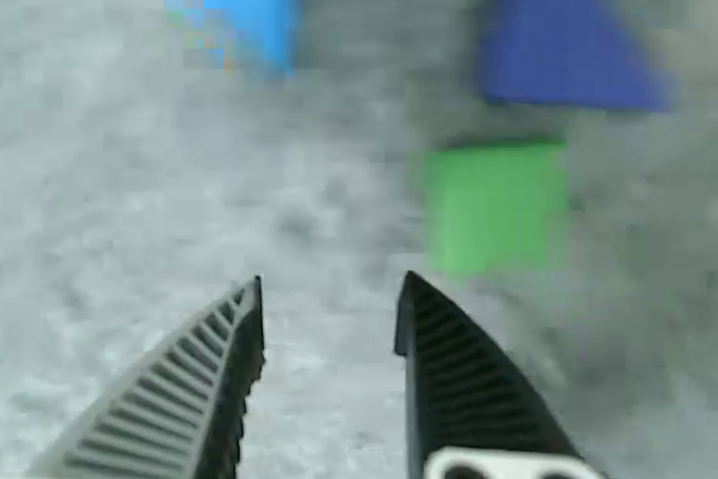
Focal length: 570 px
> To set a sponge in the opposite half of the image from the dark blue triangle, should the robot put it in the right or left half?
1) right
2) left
2
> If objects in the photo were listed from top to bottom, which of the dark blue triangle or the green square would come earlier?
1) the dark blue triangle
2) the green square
1
